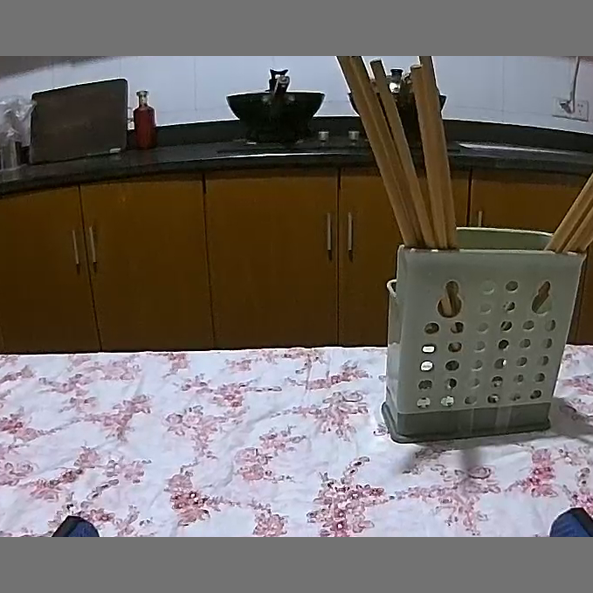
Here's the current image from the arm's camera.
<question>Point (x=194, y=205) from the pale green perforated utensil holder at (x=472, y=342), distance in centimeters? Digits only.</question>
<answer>128</answer>
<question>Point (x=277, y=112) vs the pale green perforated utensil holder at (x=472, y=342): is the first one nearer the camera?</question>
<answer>No.</answer>
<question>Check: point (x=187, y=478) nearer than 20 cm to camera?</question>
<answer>No.</answer>
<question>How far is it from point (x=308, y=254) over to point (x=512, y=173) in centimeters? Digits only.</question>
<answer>66</answer>
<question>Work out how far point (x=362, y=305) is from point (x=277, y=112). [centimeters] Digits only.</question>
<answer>66</answer>
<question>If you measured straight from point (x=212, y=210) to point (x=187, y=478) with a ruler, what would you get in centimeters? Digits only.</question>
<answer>126</answer>
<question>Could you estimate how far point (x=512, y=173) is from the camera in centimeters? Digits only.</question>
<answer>149</answer>
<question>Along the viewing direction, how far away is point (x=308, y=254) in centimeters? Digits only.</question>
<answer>158</answer>
